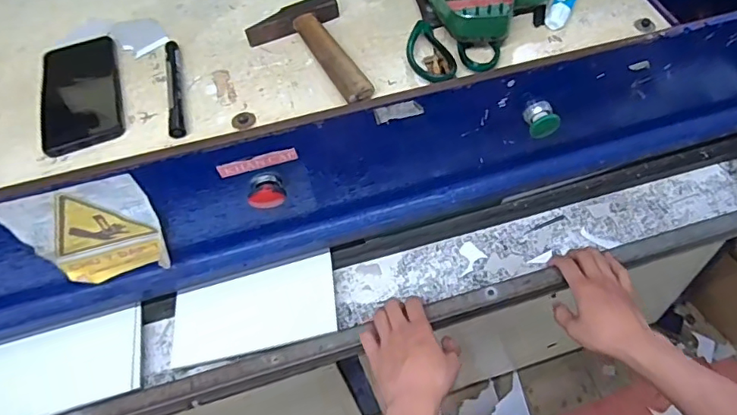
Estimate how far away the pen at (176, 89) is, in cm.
57.0
